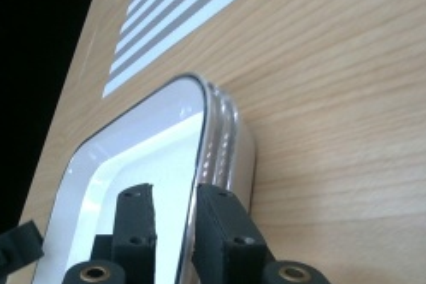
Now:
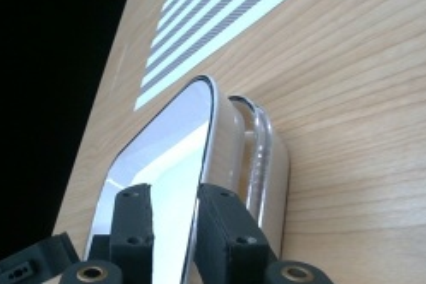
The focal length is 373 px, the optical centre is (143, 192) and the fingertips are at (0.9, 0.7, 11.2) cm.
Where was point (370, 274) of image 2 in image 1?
[332, 267]
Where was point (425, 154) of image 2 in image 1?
[387, 145]
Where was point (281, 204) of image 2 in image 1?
[247, 195]
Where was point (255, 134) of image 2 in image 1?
[221, 122]
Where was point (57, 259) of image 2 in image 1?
[27, 248]
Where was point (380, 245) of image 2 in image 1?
[342, 238]
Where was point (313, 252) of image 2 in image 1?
[278, 245]
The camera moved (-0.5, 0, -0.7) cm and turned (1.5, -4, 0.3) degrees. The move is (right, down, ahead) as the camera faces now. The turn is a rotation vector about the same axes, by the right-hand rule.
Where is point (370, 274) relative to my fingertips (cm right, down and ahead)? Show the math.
Match in image 1: (332, 267)
Lens distortion: small
Without the rotation = (332, 267) rotated by (-1.5, 4, -0.3) degrees = (368, 279)
Parallax in y = 279 - 274 = 5 px, too small to triangulate
Depth ~ 10.7 cm
Right of the camera = (x - centre x) * depth / focal length = (370 - 143) * 10.7 / 373 = 6.5 cm
Down from the camera = (y - centre y) * depth / focal length = (274 - 192) * 10.7 / 373 = 2.4 cm
From the fingertips = (right, down, depth) - fingertips = (6.5, 2.4, 10.7) - (0.9, 0.7, 11.2) = (5.6, 1.7, -0.5) cm
Would closing now pinch that exact spot? no
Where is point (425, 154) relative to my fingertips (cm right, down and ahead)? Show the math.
Match in image 1: (387, 145)
Lens distortion: small
Without the rotation = (387, 145) rotated by (-1.5, 4, -0.3) degrees = (425, 151)
Parallax in y = 151 - 154 = -3 px, too small to triangulate
Depth ~ 10.5 cm
Right of the camera = (x - centre x) * depth / focal length = (425 - 143) * 10.5 / 373 = 7.9 cm
Down from the camera = (y - centre y) * depth / focal length = (154 - 192) * 10.5 / 373 = -1.1 cm
From the fingertips = (right, down, depth) - fingertips = (7.9, -1.1, 10.5) - (0.9, 0.7, 11.2) = (7.0, -1.8, -0.7) cm
Would closing now pinch that exact spot? no
